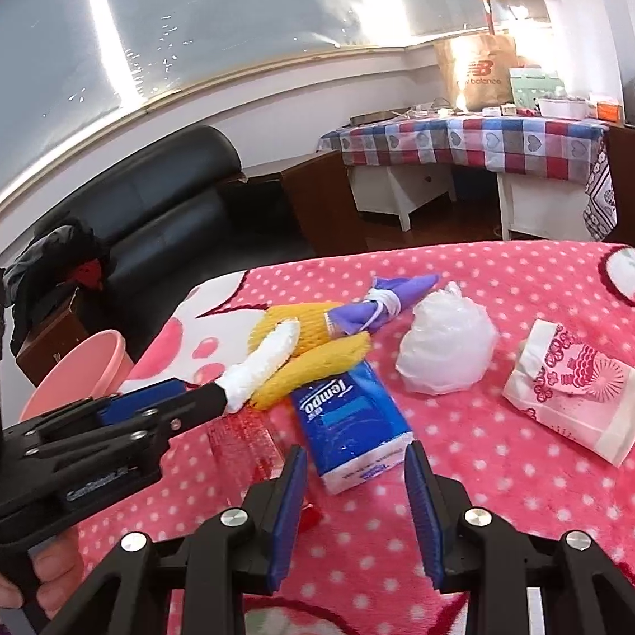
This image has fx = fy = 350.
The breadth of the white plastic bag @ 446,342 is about 52 mm.
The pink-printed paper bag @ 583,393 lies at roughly 154 mm from the camera.
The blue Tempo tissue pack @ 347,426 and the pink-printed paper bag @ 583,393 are 130 mm apart.
